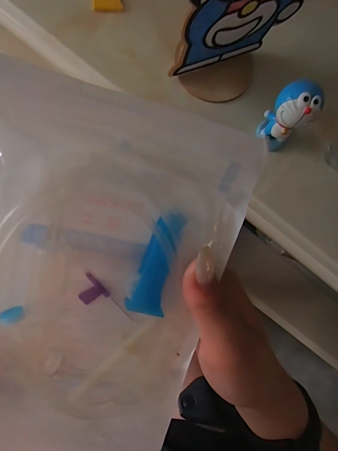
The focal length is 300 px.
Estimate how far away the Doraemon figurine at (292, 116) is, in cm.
28.9
